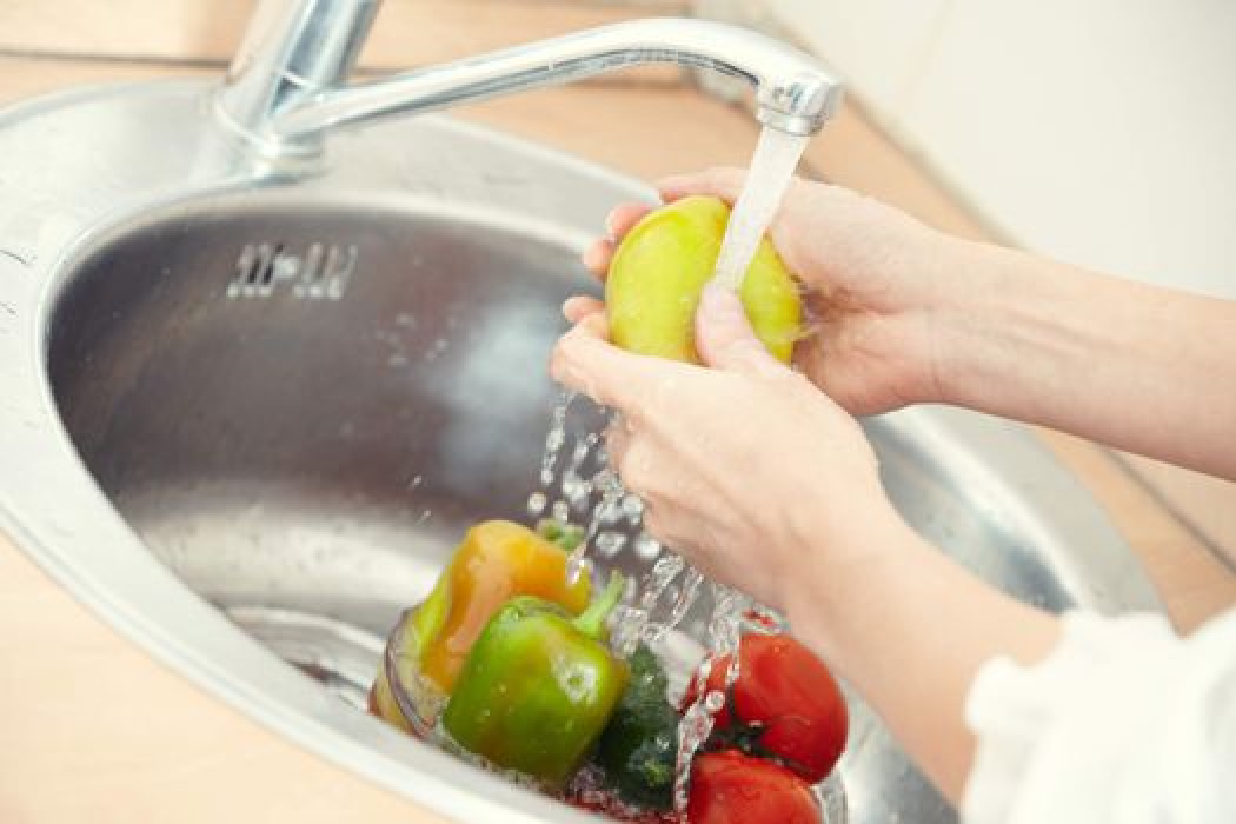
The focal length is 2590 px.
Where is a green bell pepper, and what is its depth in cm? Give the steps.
Location: (537, 686)
Edges: (488, 759), (615, 575)
Apparent span = √((615 - 488)² + (759 - 575)²) = 224 px
Actual span ≈ 9.0 cm
Distance = focal length × actual span / apparent span = 2590 × 9.0 / 224 = 104.1 cm
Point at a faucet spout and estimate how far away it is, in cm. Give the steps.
Location: (549, 64)
Edges: (220, 107), (813, 60)
Apparent span = √((813 - 220)² + (107 - 60)²) = 595 px
Actual span ≈ 23.8 cm
Distance = focal length × actual span / apparent span = 2590 × 23.8 / 595 = 103.6 cm
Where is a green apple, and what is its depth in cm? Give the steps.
Location: (681, 278)
Edges: (610, 271), (801, 302)
Apparent span = √((801 - 610)² + (302 - 271)²) = 193 px
Actual span ≈ 7.5 cm
Distance = focal length × actual span / apparent span = 2590 × 7.5 / 193 = 100.6 cm
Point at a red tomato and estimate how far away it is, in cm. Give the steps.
Location: (782, 705)
Edges: (726, 655), (836, 759)
Apparent span = √((836 - 726)² + (759 - 655)²) = 151 px
Actual span ≈ 6.4 cm
Distance = focal length × actual span / apparent span = 2590 × 6.4 / 151 = 109.8 cm
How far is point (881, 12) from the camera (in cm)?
137.8
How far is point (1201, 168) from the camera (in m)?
1.186
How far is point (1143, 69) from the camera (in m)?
1.214
